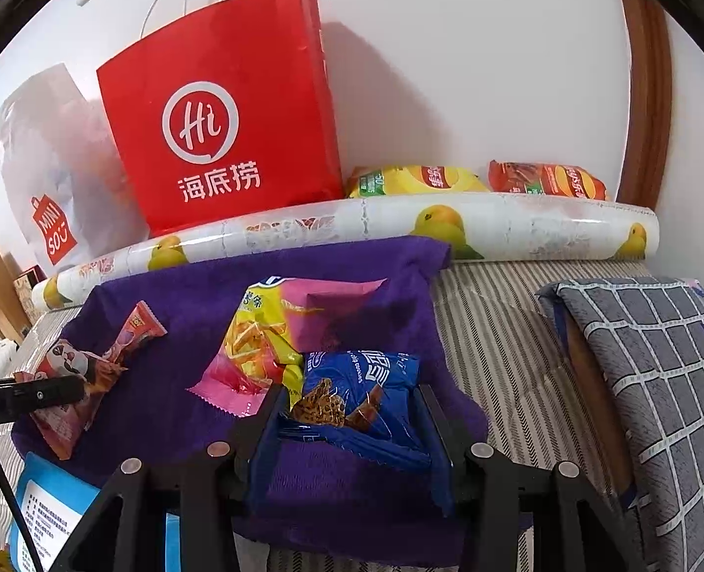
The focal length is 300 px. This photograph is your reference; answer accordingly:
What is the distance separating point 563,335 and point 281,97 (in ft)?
0.958

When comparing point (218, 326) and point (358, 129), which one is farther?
point (358, 129)

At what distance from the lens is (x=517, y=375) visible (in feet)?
0.565

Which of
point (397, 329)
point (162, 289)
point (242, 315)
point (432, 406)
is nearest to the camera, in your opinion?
point (432, 406)

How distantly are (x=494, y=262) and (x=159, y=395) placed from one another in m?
0.311

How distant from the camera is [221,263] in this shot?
25.0 cm

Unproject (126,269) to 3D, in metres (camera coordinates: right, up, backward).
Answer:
(-0.238, 0.023, -0.257)

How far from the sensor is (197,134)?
23.6cm

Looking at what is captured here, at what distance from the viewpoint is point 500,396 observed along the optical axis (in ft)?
0.536

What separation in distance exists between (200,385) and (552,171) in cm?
43.2

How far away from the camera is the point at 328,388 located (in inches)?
4.29

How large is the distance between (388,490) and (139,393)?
0.192m

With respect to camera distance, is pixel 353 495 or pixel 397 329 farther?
pixel 397 329

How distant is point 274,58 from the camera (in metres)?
0.197

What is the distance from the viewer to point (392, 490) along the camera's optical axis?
0.107 meters

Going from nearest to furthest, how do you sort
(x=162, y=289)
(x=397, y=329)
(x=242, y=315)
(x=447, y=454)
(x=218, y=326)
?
(x=447, y=454)
(x=242, y=315)
(x=397, y=329)
(x=218, y=326)
(x=162, y=289)

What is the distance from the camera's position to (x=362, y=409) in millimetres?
99

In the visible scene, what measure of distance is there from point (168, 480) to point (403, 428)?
7.6 cm

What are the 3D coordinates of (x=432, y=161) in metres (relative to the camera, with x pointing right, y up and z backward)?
(0.105, 0.165, -0.368)

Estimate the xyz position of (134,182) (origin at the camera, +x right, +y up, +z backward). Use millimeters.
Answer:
(-243, 123, -263)

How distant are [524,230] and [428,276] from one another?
112mm

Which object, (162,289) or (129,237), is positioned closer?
(162,289)

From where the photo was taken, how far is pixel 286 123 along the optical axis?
235 mm
